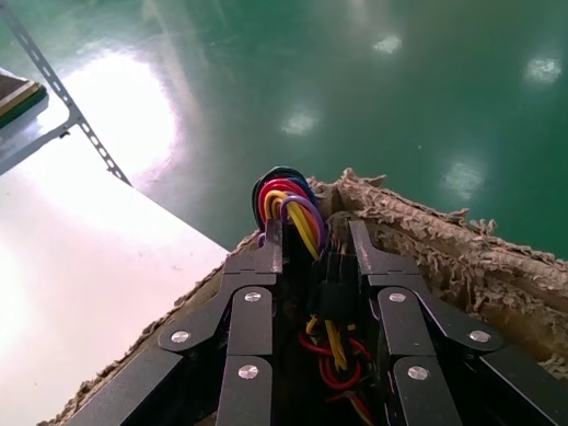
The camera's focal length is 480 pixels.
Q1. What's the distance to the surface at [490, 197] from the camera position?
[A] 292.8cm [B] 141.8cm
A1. B

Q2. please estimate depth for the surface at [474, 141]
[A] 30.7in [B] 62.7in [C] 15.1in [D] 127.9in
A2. B

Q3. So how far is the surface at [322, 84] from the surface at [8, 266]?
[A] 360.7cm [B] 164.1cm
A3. B

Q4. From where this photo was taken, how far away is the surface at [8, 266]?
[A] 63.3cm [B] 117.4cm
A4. A

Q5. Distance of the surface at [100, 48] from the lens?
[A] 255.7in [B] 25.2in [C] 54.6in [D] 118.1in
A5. D

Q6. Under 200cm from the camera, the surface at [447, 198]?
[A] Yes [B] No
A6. A

